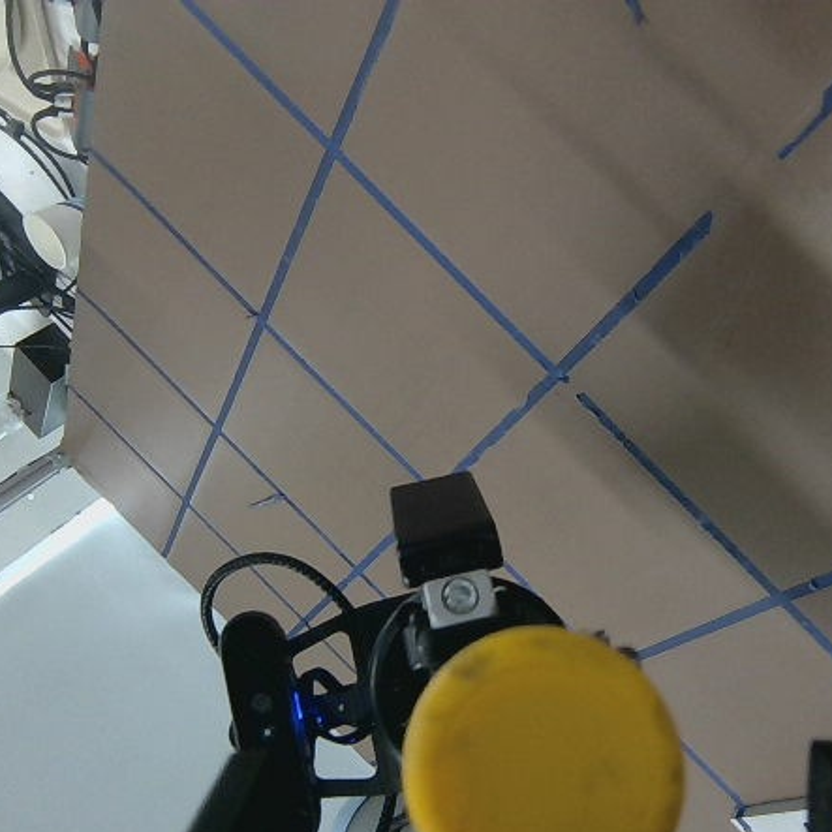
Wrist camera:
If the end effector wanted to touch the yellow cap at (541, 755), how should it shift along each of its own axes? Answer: 0.004 m to the right; 0.021 m down; 0.047 m forward
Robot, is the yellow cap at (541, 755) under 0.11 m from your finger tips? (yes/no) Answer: yes
